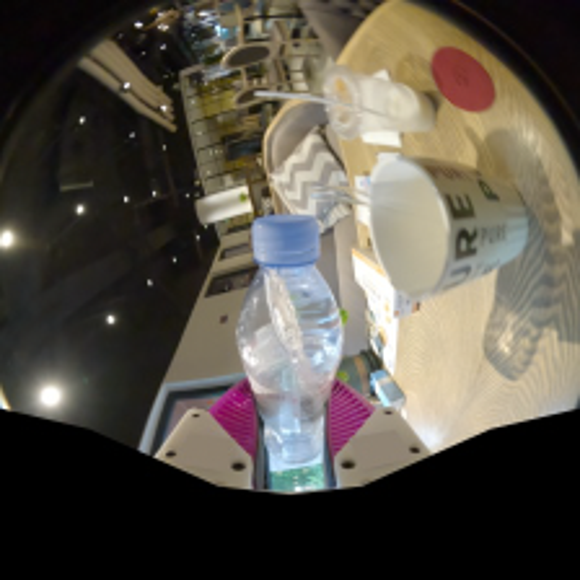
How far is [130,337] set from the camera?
7.328 ft

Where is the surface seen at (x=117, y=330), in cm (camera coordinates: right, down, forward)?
(-205.9, 49.0, 205.2)

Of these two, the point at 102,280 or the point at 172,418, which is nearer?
the point at 172,418

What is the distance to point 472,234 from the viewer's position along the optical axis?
8.2 centimetres

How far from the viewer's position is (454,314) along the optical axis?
0.235m

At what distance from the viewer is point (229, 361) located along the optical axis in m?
2.176

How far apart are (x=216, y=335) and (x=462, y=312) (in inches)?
108.40

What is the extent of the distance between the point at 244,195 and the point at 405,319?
4.807 meters

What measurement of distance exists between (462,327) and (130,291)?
333.0cm

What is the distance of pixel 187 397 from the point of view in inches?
74.79

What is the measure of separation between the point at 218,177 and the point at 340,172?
5.578m

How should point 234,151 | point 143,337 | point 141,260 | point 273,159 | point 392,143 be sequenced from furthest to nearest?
point 234,151 → point 141,260 → point 143,337 → point 273,159 → point 392,143

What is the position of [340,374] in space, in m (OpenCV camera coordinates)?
(0.127, 0.220, 0.547)

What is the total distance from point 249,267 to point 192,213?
195.9 centimetres

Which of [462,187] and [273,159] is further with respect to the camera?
[273,159]

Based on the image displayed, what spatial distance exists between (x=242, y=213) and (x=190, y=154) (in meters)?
2.317

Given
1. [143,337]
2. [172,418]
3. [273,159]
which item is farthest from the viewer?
[143,337]

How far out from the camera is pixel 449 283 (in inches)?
3.86

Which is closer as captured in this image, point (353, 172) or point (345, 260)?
point (353, 172)

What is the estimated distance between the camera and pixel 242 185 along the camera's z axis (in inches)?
194.11

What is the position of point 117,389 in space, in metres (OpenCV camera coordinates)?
(-1.756, 1.021, 1.578)

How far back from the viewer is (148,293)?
9.568 ft

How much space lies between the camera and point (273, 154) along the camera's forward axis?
3.805 ft
